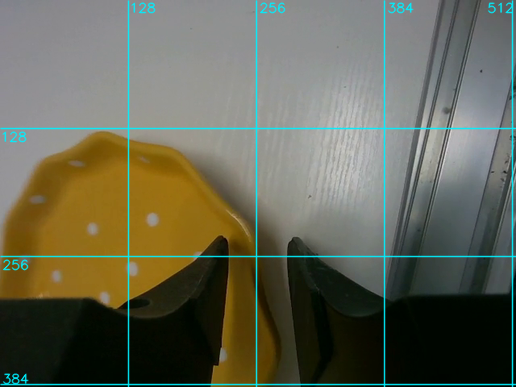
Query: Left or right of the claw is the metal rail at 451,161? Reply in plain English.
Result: I'd say right.
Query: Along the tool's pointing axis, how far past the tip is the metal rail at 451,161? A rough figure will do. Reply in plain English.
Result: Roughly 16 mm ahead of the tips.
